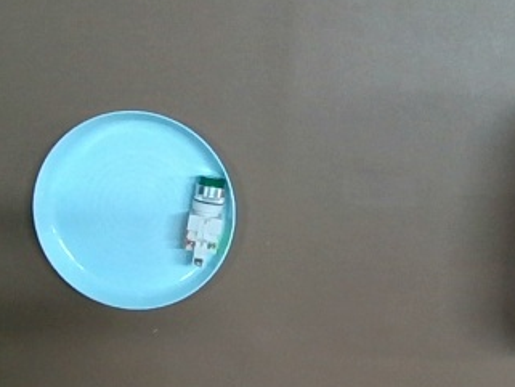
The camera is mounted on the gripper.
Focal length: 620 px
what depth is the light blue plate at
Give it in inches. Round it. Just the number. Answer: 23
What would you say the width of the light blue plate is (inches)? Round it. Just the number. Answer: 7
